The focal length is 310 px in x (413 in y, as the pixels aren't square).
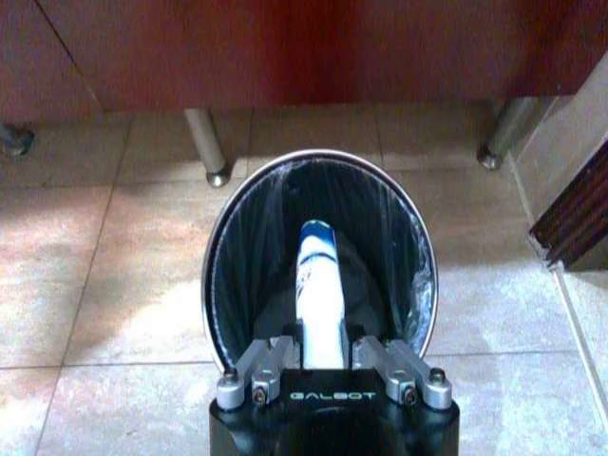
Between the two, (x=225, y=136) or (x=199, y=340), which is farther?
(x=225, y=136)

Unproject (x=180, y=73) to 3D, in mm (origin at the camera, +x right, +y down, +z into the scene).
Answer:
(-184, -176, 453)

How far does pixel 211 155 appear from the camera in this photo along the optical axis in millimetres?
656

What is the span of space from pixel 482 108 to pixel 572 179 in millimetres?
292

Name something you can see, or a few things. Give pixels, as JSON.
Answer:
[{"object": "black trash bin", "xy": [249, 247]}]

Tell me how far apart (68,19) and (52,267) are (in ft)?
1.40

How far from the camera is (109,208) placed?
701 millimetres

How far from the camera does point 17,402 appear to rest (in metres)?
0.54

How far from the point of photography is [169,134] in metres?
0.78

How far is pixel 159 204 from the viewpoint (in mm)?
699

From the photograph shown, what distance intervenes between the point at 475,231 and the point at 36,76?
2.590 ft

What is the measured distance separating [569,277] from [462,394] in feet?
0.95

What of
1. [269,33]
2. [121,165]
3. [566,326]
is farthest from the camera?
[121,165]

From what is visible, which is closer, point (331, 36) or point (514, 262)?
point (331, 36)

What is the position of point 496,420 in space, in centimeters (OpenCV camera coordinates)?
(31.3, 23.1, 51.0)

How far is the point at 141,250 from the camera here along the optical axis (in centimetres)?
65.5

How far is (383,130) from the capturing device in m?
0.76

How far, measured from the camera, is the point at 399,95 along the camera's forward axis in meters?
0.49
